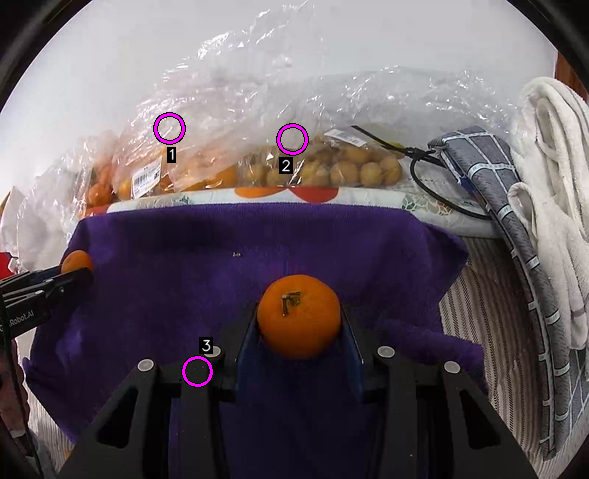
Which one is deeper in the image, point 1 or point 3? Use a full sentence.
Of the pair point 3 and point 1, the one farther out is point 1.
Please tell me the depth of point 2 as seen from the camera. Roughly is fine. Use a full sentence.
Looking through the camera, point 2 is about 18 centimetres away.
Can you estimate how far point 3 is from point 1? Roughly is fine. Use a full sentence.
The estimated distance from point 3 to point 1 is 25 centimetres.
